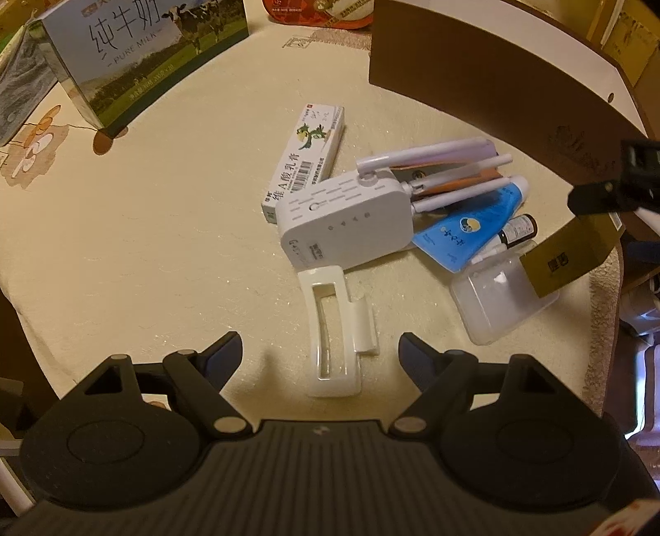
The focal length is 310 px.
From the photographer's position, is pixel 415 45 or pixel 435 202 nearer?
pixel 435 202

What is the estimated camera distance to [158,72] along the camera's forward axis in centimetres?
30.4

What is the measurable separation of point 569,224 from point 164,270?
30.6 centimetres

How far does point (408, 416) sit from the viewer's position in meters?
0.063

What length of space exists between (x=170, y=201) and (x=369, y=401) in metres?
0.246

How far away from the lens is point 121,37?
225 mm

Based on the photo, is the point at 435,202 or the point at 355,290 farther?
the point at 355,290

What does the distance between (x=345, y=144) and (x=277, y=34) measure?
0.923 feet

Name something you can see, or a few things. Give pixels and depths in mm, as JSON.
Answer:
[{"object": "red package", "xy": [317, 12], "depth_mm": 373}, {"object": "blue tube", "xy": [466, 229], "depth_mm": 224}, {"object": "white router", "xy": [344, 216], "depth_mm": 185}, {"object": "small dark bottle", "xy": [520, 231], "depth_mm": 221}, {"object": "white plastic bracket", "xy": [335, 330], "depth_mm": 212}, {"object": "Pure Milk carton", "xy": [136, 58], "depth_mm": 264}]

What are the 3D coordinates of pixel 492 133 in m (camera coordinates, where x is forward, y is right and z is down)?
(0.289, 0.196, -0.147)

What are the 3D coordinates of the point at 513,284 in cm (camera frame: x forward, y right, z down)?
(21.8, 15.9, 1.8)

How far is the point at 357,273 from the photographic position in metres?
0.234

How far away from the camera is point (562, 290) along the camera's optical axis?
0.723ft

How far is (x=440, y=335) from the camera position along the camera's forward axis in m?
0.214

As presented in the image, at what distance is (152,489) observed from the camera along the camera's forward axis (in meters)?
0.037

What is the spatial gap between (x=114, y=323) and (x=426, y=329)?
0.259 metres

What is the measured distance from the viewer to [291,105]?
31.0 centimetres

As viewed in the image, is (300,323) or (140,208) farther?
(140,208)
